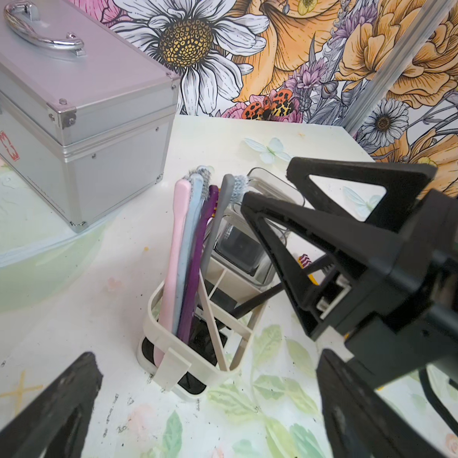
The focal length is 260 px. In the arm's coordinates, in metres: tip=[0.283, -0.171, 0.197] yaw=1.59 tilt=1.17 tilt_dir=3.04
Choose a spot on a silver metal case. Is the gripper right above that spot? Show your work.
Silver metal case: pixel (69, 100)
Where the gripper would land: (154, 415)
Offset right in the image ≈ -0.116 m
Offset up in the image ≈ 0.197 m
Image right, in the arm's axes = (cos(yaw), sin(yaw)) = (cos(1.59), sin(1.59)) = (-0.019, 1.000)
Image up, in the arm's axes = (-sin(yaw), cos(yaw)) = (-1.000, -0.019)
Move = offset right · image right + offset up · image up = -0.116 · (-0.019, 1.000) + 0.197 · (-1.000, -0.019) = (-0.195, -0.120) m
New position = tip + move = (0.283, -0.171) + (-0.195, -0.120) = (0.088, -0.291) m
Length of the move = √((-0.195)² + (-0.120)²) = 0.229 m
Lined up (within 0.02 m)? 0.229 ≥ 0.02, so no
